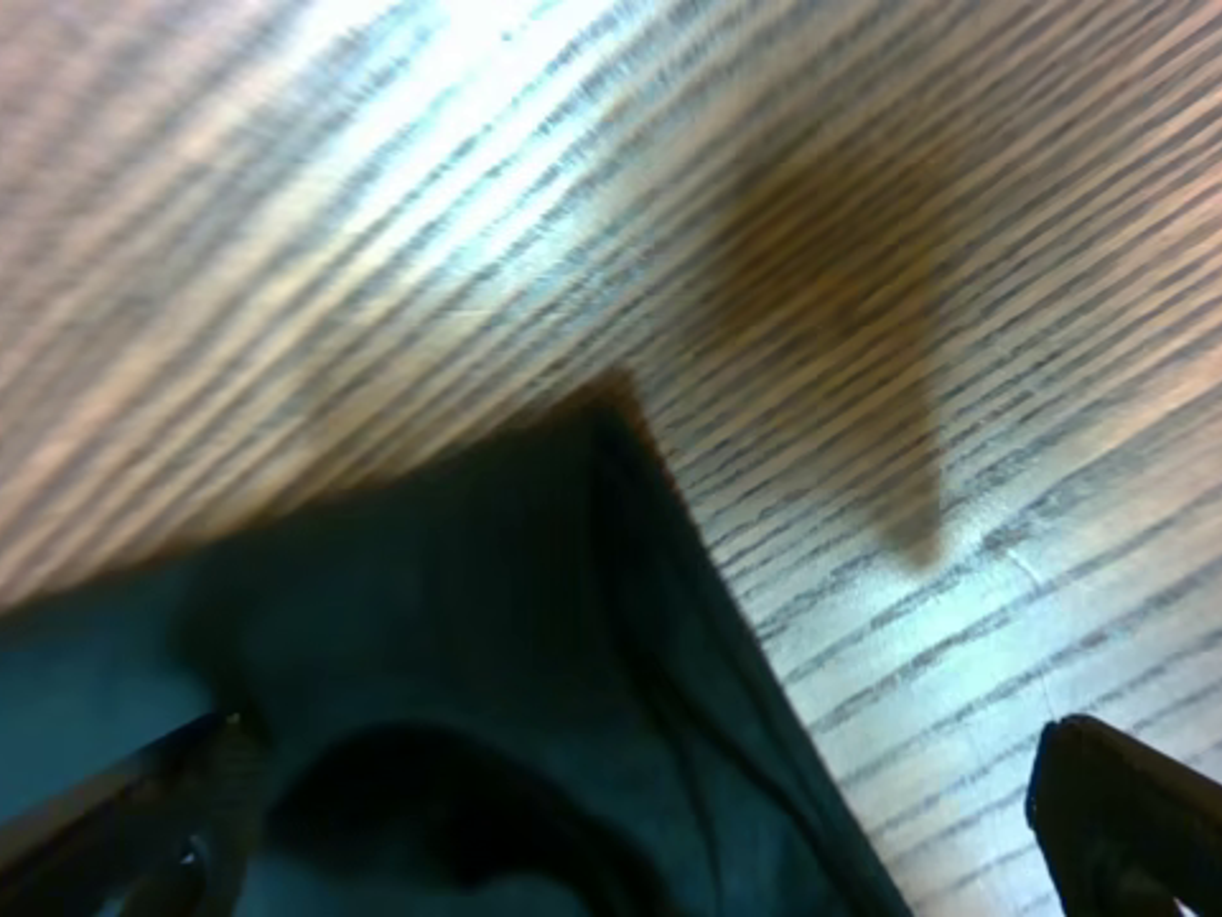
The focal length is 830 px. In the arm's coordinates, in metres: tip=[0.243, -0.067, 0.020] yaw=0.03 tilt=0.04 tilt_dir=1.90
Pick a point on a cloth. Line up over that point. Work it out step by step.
Cloth: at (469, 632)
Where the gripper would land: (649, 614)
Offset right in the picture: about -0.027 m
Offset up in the picture: about -0.004 m
Picture right, in the arm's axes = (cos(yaw), sin(yaw)) = (cos(0.03), sin(0.03)) = (1.000, 0.030)
Picture up, in the arm's axes = (-sin(yaw), cos(yaw)) = (-0.030, 1.000)
Move = offset right * picture right + offset up * picture up = -0.027 * (1.000, 0.030) + (-0.004) * (-0.030, 1.000) = (-0.027, -0.005) m
Target = tip + move = (0.243, -0.067) + (-0.027, -0.005) = (0.216, -0.072) m
Distance to move = sqrt((-0.027)^2 + (-0.005)^2) = 0.027 m
Lined up before moving (within 0.02 m)? 0.027 >= 0.02, so no
